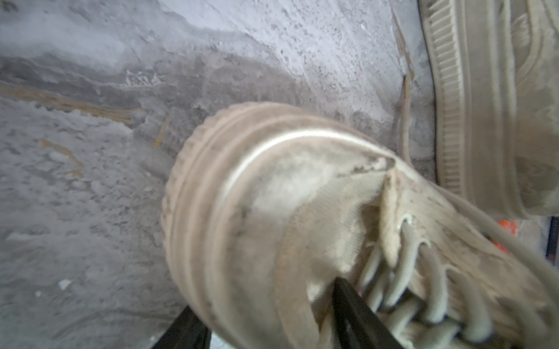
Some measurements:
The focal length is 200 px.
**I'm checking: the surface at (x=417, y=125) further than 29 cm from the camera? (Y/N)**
N

